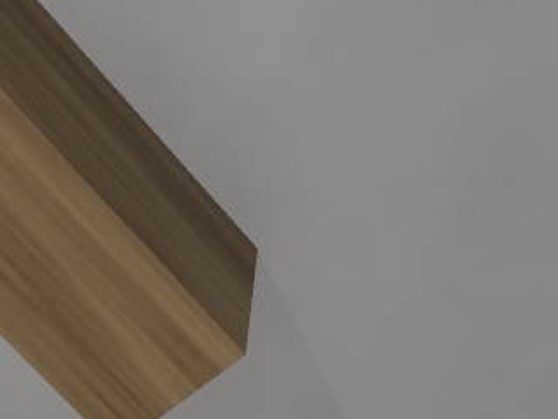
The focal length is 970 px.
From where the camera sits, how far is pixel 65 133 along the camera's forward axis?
0.700 feet

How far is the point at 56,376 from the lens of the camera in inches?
8.77

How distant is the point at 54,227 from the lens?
0.21 meters

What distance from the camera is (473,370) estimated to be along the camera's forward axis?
0.29m

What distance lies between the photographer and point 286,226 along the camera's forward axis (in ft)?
0.90

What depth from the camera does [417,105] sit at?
0.26 meters

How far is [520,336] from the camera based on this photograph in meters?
0.28

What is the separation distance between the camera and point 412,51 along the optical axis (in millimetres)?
256
